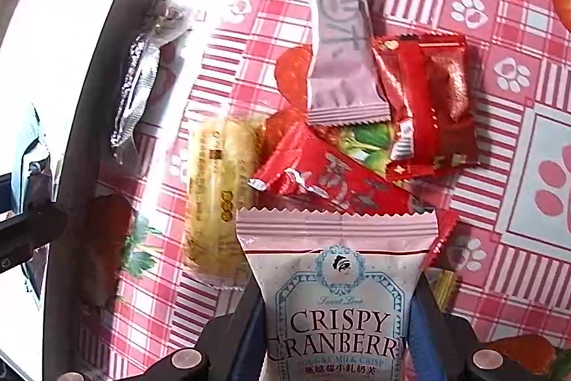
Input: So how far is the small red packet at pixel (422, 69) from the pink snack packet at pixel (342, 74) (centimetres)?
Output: About 4.5cm
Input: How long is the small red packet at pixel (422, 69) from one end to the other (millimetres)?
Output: About 77mm
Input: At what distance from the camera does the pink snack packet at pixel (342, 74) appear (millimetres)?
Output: About 219mm
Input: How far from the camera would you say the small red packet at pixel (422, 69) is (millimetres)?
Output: About 205mm
